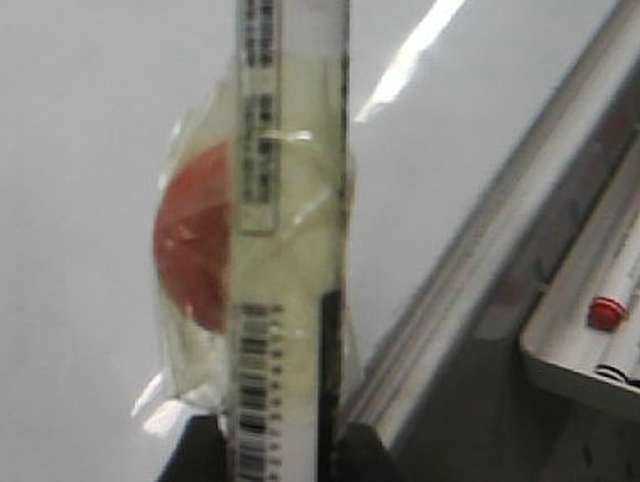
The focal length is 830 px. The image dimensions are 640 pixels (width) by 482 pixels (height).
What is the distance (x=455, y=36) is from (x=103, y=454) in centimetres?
16.8

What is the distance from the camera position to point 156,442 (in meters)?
0.203

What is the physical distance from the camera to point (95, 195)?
21.5 centimetres

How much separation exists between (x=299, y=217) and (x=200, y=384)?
1.39 inches

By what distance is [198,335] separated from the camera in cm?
11.9

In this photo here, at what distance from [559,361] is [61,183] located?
261 mm

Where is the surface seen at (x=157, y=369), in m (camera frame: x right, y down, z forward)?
(-0.041, 0.032, 0.208)

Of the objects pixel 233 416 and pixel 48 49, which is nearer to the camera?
pixel 233 416

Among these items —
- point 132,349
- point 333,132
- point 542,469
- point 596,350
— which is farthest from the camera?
point 542,469

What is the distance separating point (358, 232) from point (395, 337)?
31 mm

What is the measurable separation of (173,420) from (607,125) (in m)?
0.176

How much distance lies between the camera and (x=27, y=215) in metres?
0.207

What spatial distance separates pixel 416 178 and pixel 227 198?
151mm

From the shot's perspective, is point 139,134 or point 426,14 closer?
point 139,134

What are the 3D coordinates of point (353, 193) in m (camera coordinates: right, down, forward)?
(0.010, -0.014, 0.238)

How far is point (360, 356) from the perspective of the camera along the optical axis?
0.750ft

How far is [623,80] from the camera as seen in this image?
292 millimetres

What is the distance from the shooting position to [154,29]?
0.766ft

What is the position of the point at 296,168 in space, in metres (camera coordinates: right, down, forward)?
(-0.003, -0.009, 0.100)

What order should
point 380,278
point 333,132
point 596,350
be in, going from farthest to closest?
point 596,350 → point 380,278 → point 333,132

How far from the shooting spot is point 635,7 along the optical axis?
30.8 cm

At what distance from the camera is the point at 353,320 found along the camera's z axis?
0.758 ft

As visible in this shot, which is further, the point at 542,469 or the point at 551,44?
the point at 542,469
